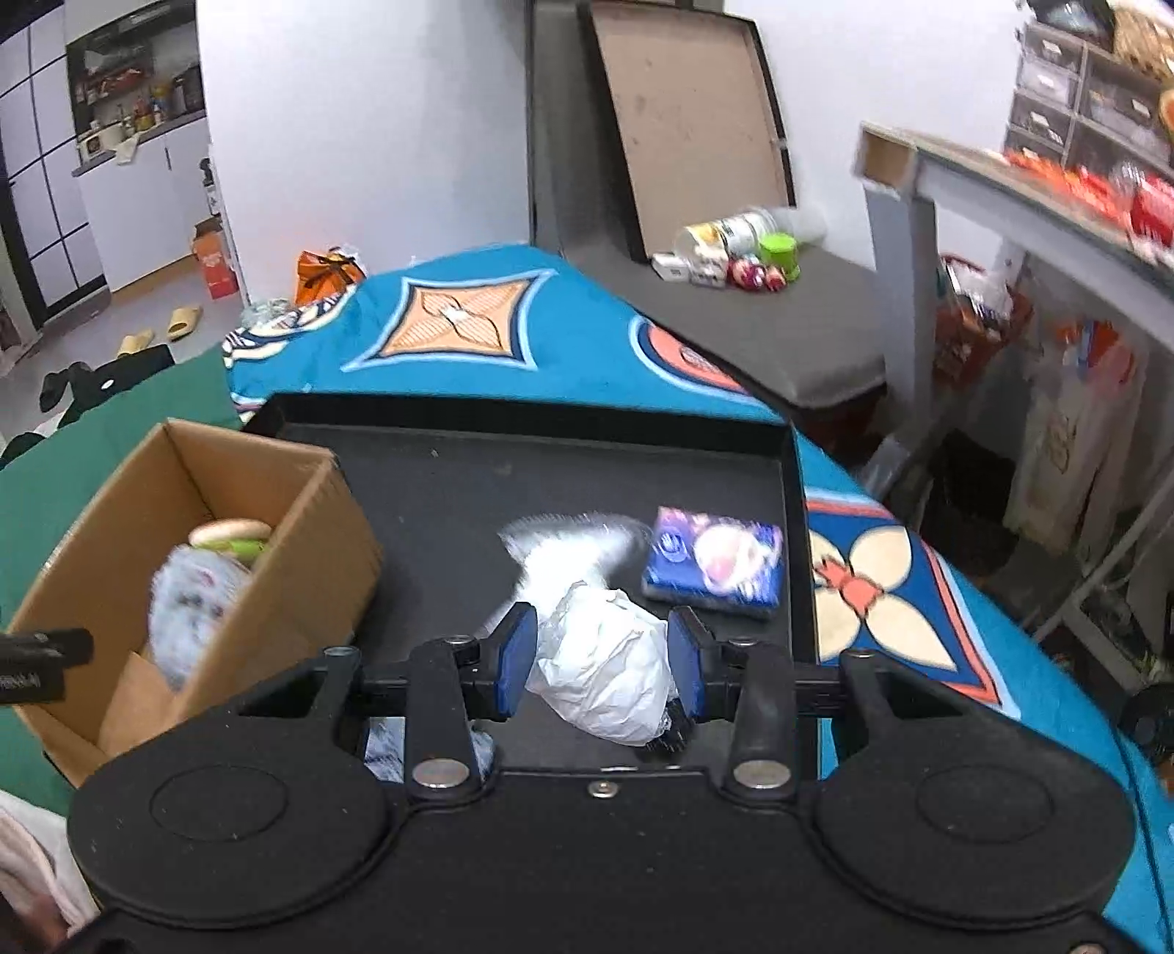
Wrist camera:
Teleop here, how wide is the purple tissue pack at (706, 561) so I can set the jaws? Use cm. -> Just about 6.9 cm.
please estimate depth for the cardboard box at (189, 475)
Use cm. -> I'd estimate 27.0 cm.
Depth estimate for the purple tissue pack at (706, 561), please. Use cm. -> Approximately 27.2 cm.
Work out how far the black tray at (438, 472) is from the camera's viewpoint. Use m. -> 0.350 m, roughly.
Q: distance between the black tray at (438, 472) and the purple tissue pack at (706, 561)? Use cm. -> Looks like 18.5 cm.
